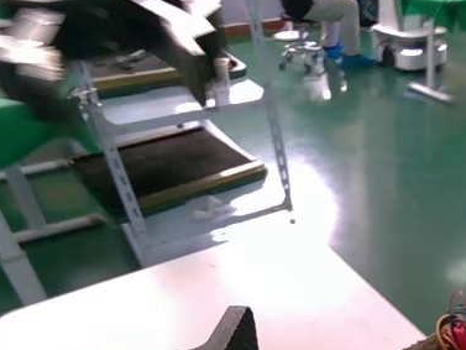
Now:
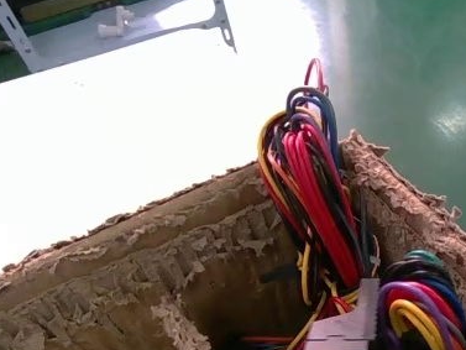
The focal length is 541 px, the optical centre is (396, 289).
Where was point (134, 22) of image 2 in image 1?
[220, 208]
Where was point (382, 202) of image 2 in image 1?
out of view
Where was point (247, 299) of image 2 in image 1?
out of view
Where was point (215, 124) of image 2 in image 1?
[317, 295]
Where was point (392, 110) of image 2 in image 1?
[422, 273]
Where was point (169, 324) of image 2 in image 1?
out of view
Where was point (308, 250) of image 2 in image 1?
out of view
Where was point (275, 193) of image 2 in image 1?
out of view
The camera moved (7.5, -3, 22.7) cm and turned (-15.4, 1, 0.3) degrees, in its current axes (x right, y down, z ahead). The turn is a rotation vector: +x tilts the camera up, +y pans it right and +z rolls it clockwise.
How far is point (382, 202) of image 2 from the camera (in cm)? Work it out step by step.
Same point in image 1: out of view, so can't triangulate
Depth ≈ 20.9 cm
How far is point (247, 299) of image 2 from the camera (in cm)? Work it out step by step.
Same point in image 1: out of view, so can't triangulate
Depth ≈ 22.9 cm
